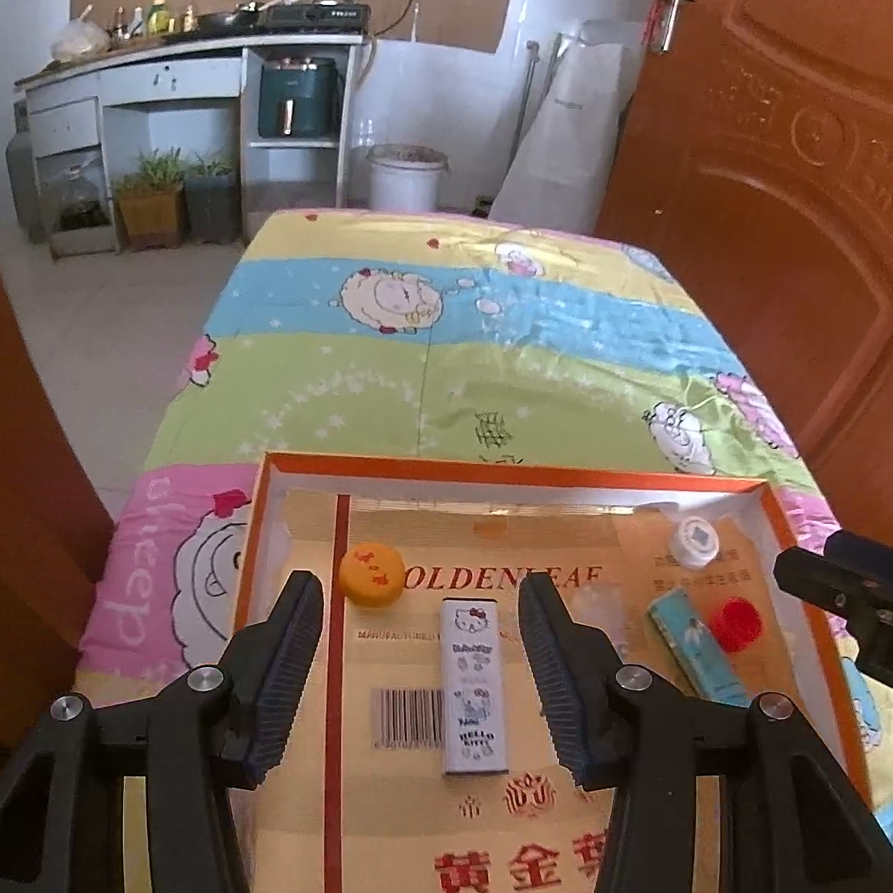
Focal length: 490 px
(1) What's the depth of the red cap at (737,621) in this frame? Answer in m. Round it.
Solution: ~0.22 m
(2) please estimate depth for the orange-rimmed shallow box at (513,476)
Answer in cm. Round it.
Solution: ~24 cm
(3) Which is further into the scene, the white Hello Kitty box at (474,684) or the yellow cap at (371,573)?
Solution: the yellow cap
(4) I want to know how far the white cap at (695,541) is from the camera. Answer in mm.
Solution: ~247 mm
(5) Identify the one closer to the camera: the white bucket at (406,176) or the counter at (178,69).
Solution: the counter
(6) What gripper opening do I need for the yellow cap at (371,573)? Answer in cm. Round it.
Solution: ~3 cm
